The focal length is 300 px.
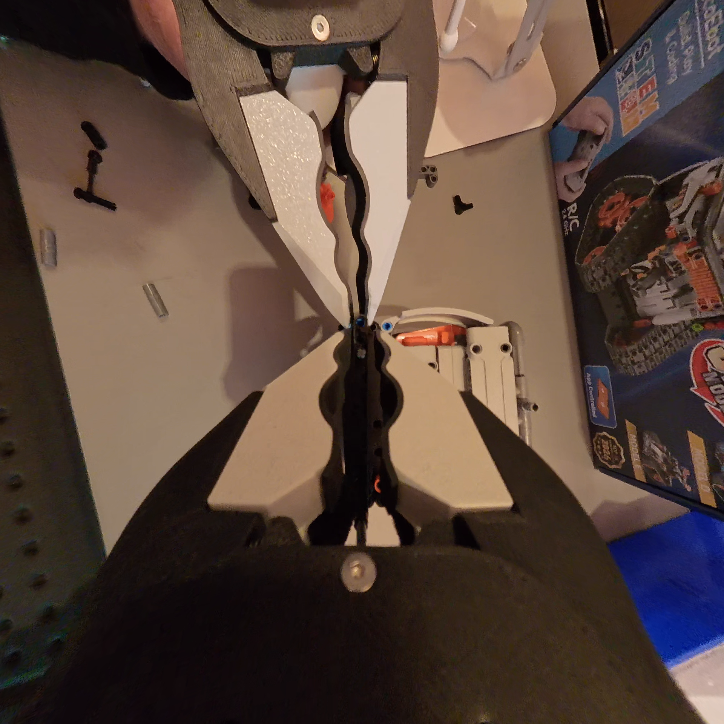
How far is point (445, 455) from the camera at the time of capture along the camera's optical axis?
0.242ft

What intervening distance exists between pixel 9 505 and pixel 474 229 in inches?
15.43

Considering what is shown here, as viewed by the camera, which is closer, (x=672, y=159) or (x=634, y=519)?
(x=672, y=159)

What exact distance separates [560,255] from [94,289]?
387 mm

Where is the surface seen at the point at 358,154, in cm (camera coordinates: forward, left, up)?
(12.3, 0.1, 8.4)

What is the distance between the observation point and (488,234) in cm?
27.2

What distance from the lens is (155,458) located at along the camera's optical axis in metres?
0.224

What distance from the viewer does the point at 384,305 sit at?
256 millimetres

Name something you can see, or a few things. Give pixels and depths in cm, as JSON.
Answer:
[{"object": "beam", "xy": [362, 411], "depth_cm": 15.2}]

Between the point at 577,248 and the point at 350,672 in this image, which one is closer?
the point at 350,672

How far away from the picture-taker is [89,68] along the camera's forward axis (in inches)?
8.72

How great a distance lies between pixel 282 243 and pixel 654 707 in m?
0.267

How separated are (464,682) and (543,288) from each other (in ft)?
1.002

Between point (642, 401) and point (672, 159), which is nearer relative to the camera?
point (672, 159)

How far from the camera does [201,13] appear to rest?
9.5 centimetres

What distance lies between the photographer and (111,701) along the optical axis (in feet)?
0.122

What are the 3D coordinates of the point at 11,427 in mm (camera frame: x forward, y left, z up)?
(194, 223, -42)

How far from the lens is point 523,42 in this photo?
0.761ft
